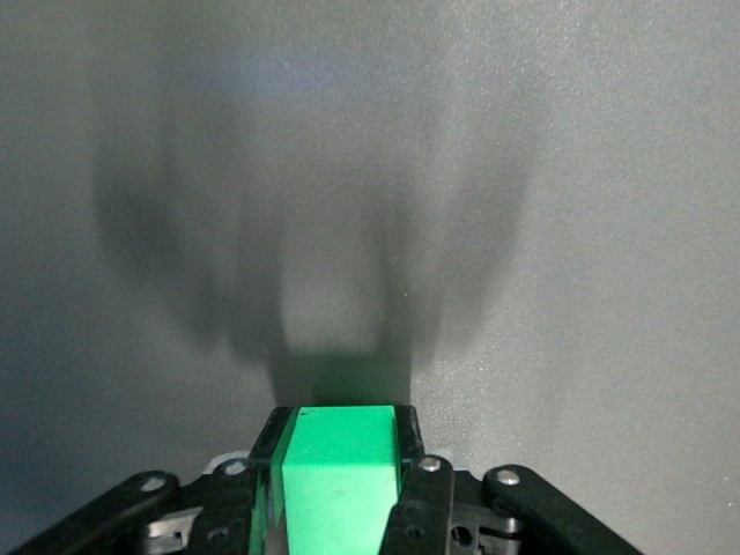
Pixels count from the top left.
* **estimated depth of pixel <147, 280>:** 158 mm.
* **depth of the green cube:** 125 mm.
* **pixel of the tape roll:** Not in view.
